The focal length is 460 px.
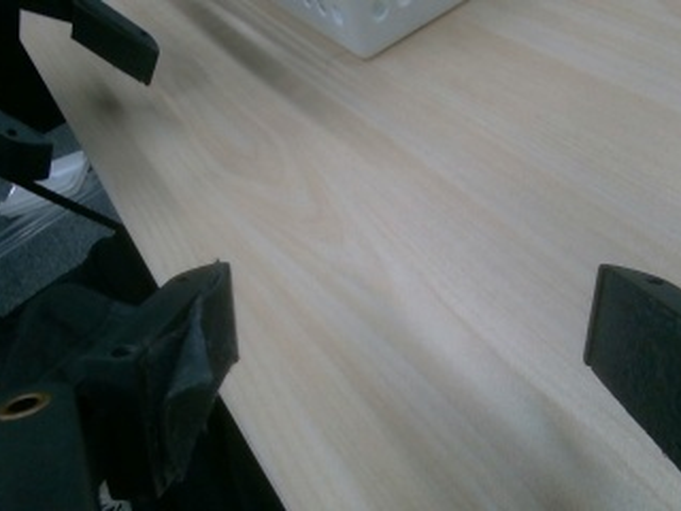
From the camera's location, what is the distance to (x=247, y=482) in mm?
227

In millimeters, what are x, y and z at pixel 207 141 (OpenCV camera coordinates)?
(-64, -55, 227)

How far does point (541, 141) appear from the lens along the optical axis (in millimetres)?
174

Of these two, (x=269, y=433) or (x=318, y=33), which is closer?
(x=269, y=433)

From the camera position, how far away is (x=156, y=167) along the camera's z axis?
22.5cm

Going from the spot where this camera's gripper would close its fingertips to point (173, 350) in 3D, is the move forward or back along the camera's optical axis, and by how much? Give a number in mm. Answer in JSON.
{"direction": "back", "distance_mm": 39}

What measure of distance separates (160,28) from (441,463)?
1.019ft

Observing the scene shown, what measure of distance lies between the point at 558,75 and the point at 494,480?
0.534 ft

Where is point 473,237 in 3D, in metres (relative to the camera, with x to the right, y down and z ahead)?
(0.046, -0.006, 0.158)

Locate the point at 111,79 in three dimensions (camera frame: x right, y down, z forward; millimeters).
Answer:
(-137, -106, 285)

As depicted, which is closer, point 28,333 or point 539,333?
point 539,333

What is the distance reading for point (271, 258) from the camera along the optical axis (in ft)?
0.577

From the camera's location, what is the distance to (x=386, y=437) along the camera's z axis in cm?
12.9

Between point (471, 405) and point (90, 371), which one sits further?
point (471, 405)

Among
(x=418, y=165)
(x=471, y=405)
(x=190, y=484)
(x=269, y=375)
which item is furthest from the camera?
(x=190, y=484)

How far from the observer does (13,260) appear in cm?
117.8

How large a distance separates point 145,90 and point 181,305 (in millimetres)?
230

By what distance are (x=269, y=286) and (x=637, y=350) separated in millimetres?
119

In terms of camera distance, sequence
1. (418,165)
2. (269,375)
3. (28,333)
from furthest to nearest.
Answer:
1. (28,333)
2. (418,165)
3. (269,375)

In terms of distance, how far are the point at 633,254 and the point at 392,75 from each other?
5.31 inches

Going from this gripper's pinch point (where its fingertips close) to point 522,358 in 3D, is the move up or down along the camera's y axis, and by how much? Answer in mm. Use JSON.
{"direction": "down", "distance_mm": 23}

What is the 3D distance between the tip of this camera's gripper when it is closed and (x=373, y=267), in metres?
0.050

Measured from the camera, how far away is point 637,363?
7.9 cm

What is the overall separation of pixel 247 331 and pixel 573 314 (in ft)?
0.344

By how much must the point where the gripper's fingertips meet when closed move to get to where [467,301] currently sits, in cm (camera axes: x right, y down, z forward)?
(2.5, 0.8, 3.4)

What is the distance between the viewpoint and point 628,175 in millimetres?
155

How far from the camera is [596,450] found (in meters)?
0.113
